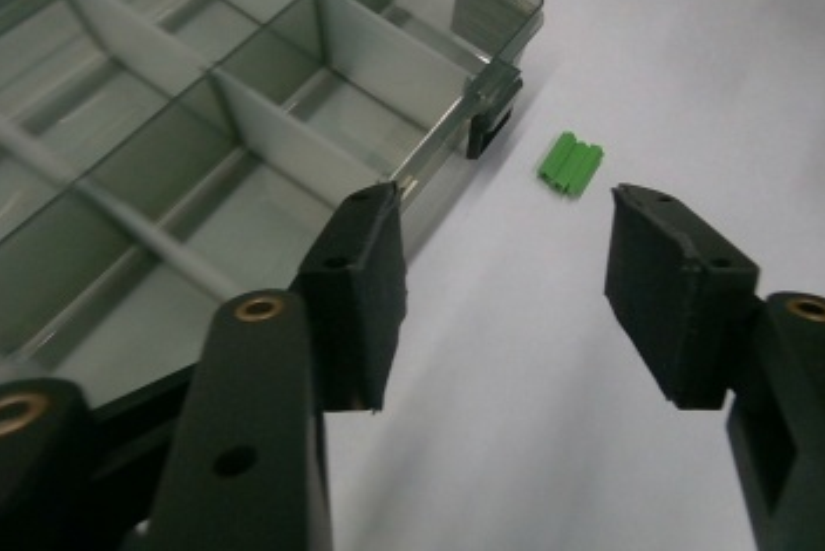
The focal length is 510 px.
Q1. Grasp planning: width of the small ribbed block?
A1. 20 millimetres

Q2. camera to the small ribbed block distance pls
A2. 205 millimetres

